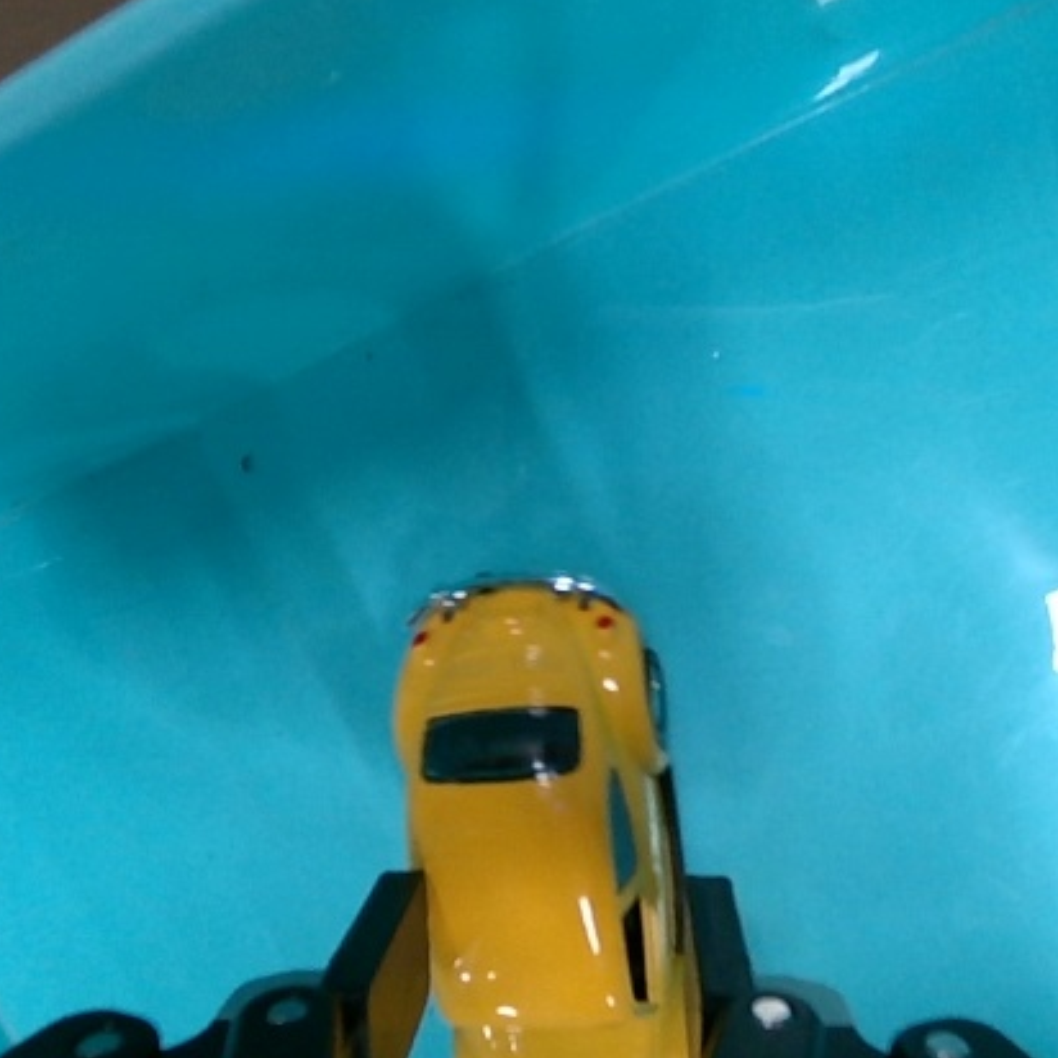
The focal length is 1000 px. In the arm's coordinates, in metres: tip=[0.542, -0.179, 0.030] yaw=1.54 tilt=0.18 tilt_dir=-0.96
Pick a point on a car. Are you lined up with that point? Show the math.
Car: at (537, 851)
Spot straight below the gripper: (559, 933)
Error right in the image ≈ 0.000 m
Error up in the image ≈ 0.022 m
Image right, in the arm's axes = (cos(yaw), sin(yaw)) = (cos(1.54), sin(1.54)) = (0.031, 1.000)
Image up, in the arm's axes = (-sin(yaw), cos(yaw)) = (-1.000, 0.031)
Move = error right · image right + error up · image up = 0.000 · (0.031, 1.000) + 0.022 · (-1.000, 0.031) = (-0.022, 0.001) m
Target = tip + move = (0.542, -0.179) + (-0.022, 0.001) = (0.520, -0.178) m
Distance to move = √((-0.022)² + 0.001²) = 0.022 m
Lined up (within 0.02 m)? 0.022 ≥ 0.02, so no
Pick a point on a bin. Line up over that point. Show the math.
Bin: at (1031, 337)
Spot straight below the gripper: (559, 933)
Error right in the image ≈ 0.075 m
Error up in the image ≈ 0.095 m
Image right, in the arm's axes = (cos(yaw), sin(yaw)) = (cos(1.54), sin(1.54)) = (0.031, 1.000)
Image up, in the arm's axes = (-sin(yaw), cos(yaw)) = (-1.000, 0.031)
Move = error right · image right + error up · image up = 0.075 · (0.031, 1.000) + 0.095 · (-1.000, 0.031) = (-0.093, 0.078) m
Target = tip + move = (0.542, -0.179) + (-0.093, 0.078) = (0.449, -0.101) m
Distance to move = √((-0.093)² + 0.078²) = 0.121 m
Lined up to begin with (within 0.02 m)? 0.121 ≥ 0.02, so no
